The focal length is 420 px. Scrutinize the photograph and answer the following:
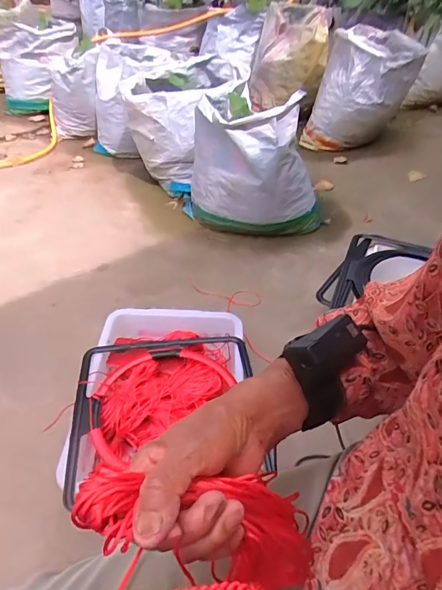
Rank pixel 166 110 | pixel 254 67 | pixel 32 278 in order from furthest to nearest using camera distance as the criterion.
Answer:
1. pixel 254 67
2. pixel 166 110
3. pixel 32 278

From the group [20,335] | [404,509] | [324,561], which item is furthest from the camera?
[20,335]

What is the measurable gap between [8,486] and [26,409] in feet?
0.542

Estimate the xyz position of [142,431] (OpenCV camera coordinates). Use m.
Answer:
(-0.151, 0.262, 0.806)

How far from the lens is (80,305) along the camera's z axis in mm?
1170

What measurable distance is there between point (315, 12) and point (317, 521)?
2.318 meters

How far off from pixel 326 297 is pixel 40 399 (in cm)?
66.4

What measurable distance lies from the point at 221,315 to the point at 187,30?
1.986 meters

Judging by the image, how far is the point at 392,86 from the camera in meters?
1.698

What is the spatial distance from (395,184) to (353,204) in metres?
0.229

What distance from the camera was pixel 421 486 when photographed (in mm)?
272

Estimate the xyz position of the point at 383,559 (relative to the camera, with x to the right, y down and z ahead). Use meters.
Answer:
(0.113, 0.185, 0.295)

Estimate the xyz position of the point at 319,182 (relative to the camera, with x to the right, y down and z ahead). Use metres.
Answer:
(0.393, -0.449, 1.687)

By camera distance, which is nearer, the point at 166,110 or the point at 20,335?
the point at 20,335

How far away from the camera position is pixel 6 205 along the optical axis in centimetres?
156.3

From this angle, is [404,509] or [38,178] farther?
[38,178]

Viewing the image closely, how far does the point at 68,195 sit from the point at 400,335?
151.7 cm

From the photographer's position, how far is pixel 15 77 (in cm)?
224.0

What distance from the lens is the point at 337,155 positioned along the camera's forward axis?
1860mm

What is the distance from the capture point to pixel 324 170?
72.02 inches

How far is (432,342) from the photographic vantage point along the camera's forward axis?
1.091 feet

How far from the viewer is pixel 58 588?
36.9 centimetres
